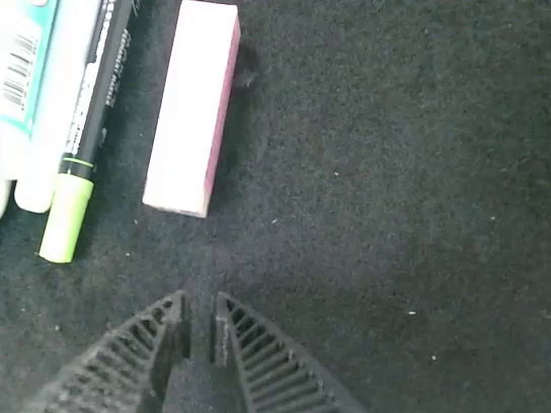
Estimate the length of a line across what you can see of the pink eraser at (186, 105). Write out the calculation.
Physical span ~ 1.9 cm
Edges: (162, 101), (224, 112)
Span in pixels = sqrt((224 - 162)**2 + (112 - 101)**2) = 63 px
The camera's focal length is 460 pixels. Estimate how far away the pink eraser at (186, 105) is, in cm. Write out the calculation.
Depth = focal length * physical span / span in pixels = 460 * 1.9 / 63 = 13.9 cm
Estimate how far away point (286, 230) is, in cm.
14.5
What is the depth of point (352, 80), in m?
0.145
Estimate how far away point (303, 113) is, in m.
0.146
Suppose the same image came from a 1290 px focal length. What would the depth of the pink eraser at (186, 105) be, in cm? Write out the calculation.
Depth = focal length * physical span / span in pixels = 1290 * 1.9 / 63 = 38.9 cm
